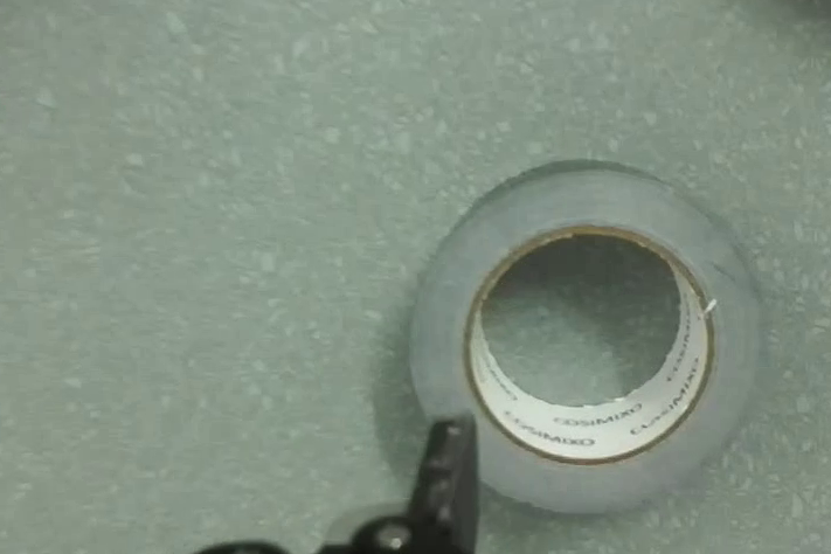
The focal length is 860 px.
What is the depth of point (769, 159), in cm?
31.7
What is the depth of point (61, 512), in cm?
35.7
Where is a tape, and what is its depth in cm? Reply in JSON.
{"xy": [579, 459], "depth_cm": 29.5}
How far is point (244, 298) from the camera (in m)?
0.332
